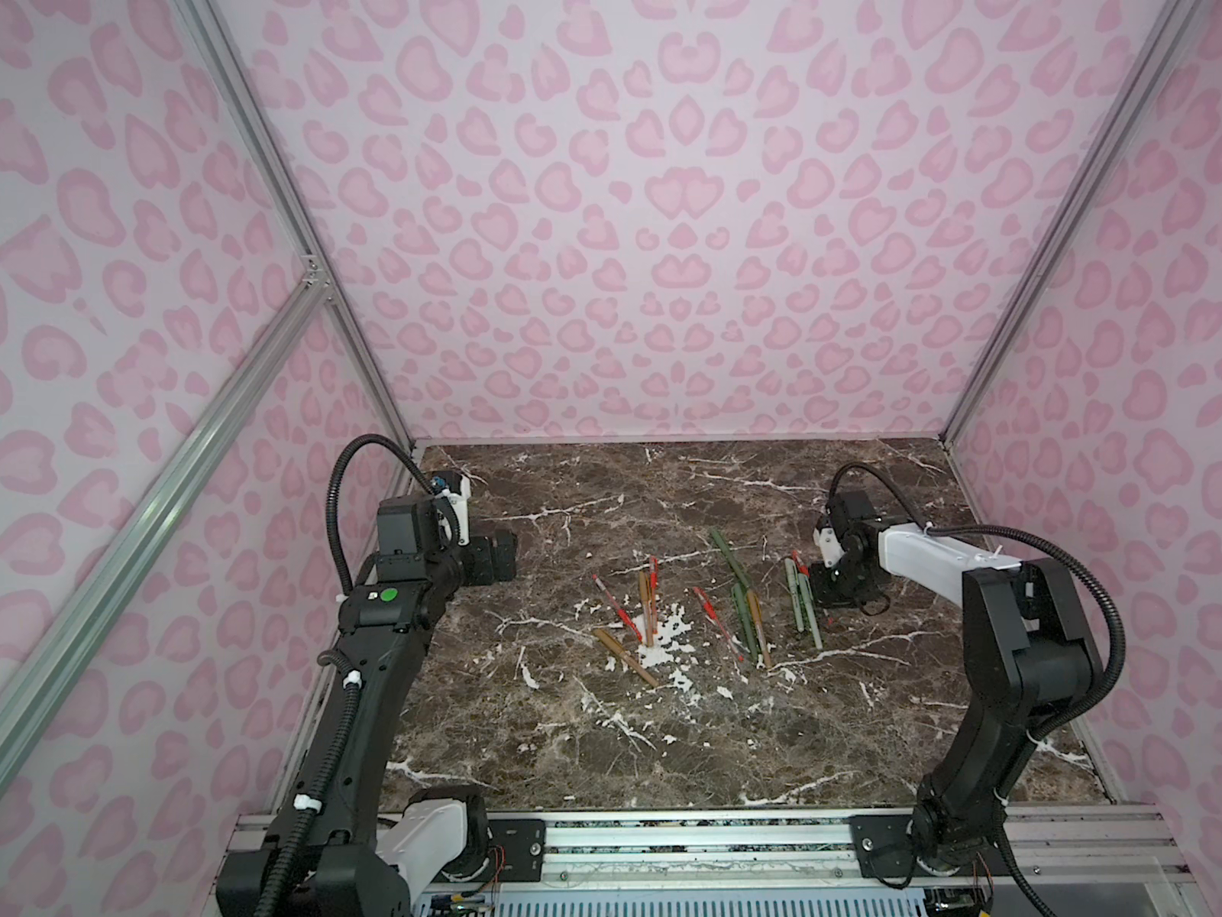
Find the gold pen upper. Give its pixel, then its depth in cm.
(644, 581), 100.4 cm
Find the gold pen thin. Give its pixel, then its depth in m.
(753, 596), 0.986 m
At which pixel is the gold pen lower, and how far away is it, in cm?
(612, 643), 93.2 cm
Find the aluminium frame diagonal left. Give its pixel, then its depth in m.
(257, 363), 0.787 m
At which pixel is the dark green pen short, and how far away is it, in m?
(740, 600), 0.974 m
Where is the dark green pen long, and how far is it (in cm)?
(713, 530), 107.0 cm
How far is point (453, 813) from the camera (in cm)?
62.8
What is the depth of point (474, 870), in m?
0.720
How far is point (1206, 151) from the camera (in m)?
0.700
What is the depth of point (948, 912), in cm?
72.4
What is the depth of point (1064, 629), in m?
0.511
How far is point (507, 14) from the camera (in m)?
0.725
